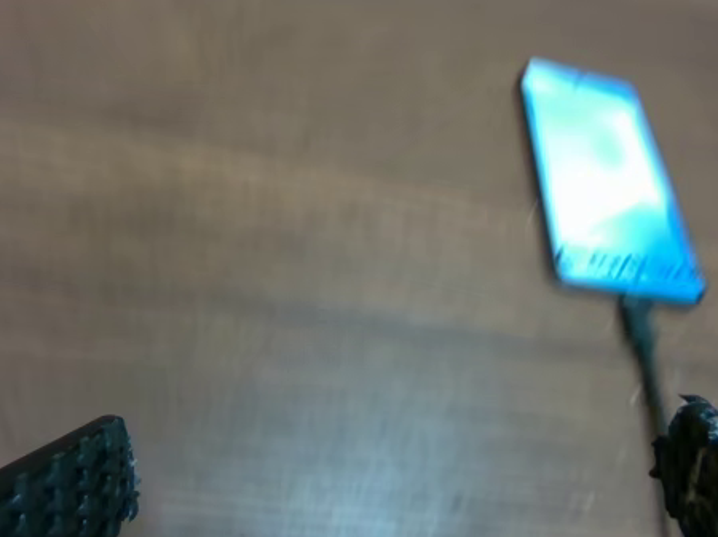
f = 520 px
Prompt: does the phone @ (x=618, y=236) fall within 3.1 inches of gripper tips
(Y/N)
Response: N

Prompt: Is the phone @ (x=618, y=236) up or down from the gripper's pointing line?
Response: down

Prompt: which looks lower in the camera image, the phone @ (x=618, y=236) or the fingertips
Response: the fingertips

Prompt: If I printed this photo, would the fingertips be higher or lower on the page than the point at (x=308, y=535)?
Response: higher

